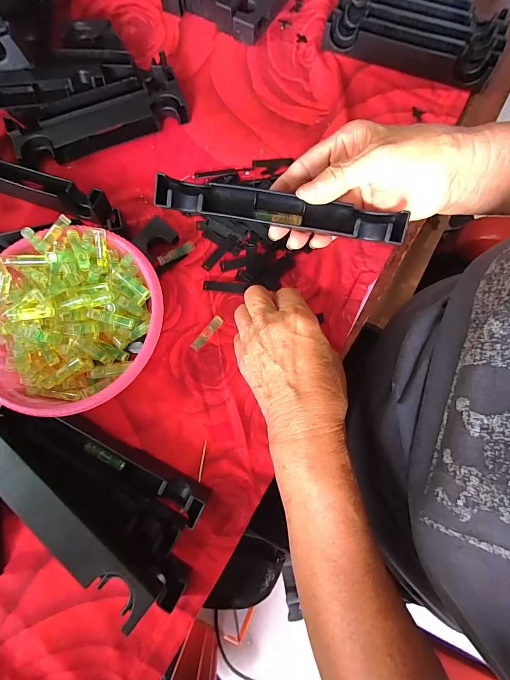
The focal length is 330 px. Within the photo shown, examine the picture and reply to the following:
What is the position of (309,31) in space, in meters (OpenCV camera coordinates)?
(0.067, -0.388, 0.438)

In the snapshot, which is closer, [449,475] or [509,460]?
[509,460]

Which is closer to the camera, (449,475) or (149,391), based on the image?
(449,475)

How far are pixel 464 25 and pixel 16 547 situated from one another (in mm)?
710

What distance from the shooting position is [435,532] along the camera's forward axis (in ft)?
0.682

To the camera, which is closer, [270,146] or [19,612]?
[19,612]

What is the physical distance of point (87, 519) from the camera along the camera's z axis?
0.241 metres

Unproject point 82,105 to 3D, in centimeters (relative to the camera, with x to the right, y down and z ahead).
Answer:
(-19.7, -26.6, 37.9)

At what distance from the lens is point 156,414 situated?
1.018ft

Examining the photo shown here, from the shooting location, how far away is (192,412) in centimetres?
31.1

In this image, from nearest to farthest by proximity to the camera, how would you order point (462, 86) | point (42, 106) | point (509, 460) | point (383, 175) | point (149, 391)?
point (509, 460), point (383, 175), point (149, 391), point (42, 106), point (462, 86)

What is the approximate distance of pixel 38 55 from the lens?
1.243 ft

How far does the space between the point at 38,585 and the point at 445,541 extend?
0.317 meters

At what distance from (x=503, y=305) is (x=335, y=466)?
14.2cm

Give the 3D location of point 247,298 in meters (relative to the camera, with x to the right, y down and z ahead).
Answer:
(-0.008, -0.036, 0.292)

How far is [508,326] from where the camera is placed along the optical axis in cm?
20.4

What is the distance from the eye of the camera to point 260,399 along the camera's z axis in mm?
264

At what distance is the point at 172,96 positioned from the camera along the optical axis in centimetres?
38.8

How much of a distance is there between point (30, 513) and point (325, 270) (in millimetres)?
331

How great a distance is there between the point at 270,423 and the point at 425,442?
10.8cm

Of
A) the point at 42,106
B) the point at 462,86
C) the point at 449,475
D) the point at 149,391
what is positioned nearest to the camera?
the point at 449,475

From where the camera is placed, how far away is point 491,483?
18.6cm

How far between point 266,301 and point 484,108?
391mm
